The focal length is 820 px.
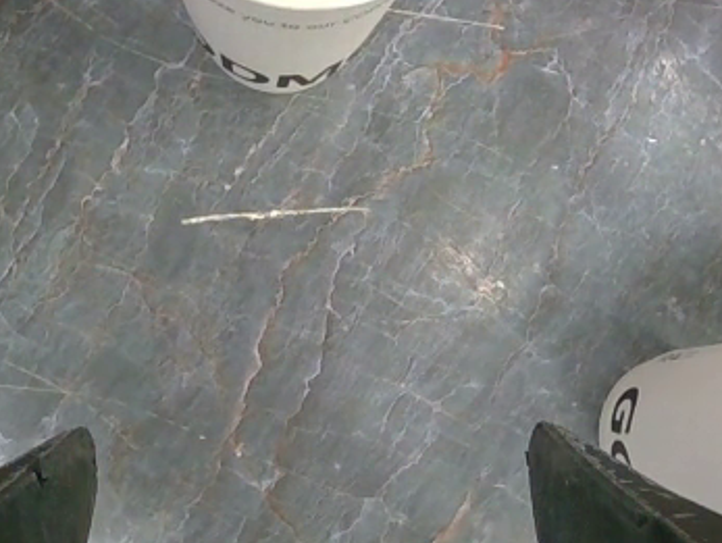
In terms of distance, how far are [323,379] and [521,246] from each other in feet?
0.303

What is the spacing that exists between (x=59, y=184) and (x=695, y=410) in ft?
0.743

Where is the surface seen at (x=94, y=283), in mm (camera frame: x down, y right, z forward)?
(5, -97, 294)

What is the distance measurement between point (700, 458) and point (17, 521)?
187 mm

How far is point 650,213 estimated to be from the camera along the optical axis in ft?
1.086

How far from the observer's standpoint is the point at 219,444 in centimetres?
29.6

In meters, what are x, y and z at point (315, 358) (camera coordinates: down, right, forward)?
(0.033, -0.017, 0.305)

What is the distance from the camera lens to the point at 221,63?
295mm

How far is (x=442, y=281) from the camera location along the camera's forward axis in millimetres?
315

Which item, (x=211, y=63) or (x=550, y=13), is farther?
(x=550, y=13)

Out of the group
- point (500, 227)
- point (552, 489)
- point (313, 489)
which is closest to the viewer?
point (552, 489)

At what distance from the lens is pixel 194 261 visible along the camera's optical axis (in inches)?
11.83

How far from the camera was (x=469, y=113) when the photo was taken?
32.3cm

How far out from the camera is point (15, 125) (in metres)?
0.295

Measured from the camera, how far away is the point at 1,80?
0.295 m

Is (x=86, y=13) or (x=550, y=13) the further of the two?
(x=550, y=13)

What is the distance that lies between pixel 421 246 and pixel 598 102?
92 millimetres

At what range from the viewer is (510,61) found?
12.89 inches

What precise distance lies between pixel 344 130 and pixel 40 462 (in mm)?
216

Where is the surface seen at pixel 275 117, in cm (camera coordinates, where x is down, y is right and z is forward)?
(-5.7, -3.2, 31.0)

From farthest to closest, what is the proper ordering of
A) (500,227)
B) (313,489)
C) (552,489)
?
(500,227) → (313,489) → (552,489)

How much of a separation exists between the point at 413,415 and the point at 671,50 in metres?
0.178

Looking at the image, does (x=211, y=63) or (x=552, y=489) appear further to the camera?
(x=211, y=63)
